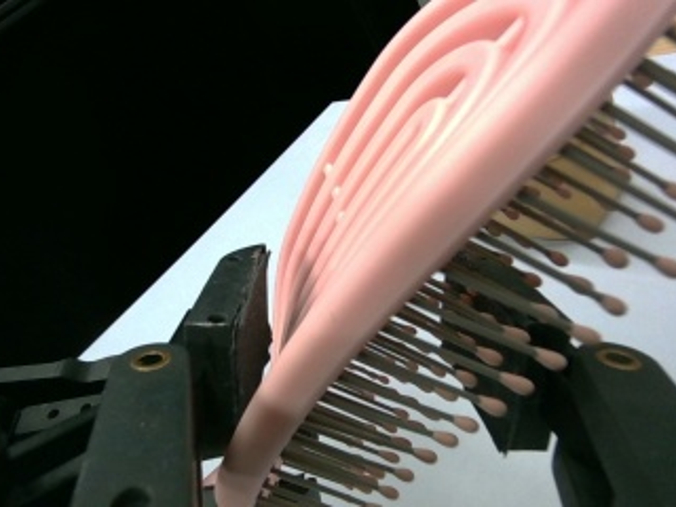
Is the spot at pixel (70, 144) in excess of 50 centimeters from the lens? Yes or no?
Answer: yes
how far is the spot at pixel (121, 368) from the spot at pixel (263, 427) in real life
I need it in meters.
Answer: Just about 0.023 meters.
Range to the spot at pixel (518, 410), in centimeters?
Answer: It's roughly 8.8 centimeters from the lens.
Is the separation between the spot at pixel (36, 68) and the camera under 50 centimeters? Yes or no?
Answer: no
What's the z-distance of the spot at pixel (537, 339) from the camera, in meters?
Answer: Looks like 0.085 meters.
